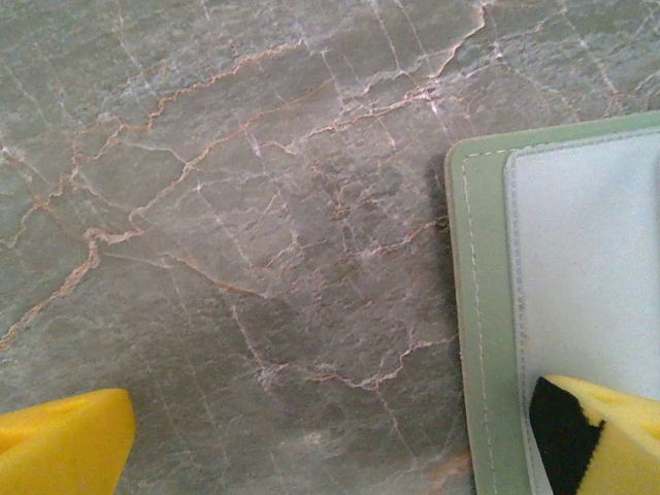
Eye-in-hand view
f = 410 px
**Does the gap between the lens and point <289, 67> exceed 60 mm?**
yep

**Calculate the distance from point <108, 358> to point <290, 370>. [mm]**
46 mm

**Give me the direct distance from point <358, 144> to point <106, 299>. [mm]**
72 mm

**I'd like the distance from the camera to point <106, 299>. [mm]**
100 mm

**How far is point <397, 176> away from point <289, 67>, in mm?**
36 mm

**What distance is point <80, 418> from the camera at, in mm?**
76 mm

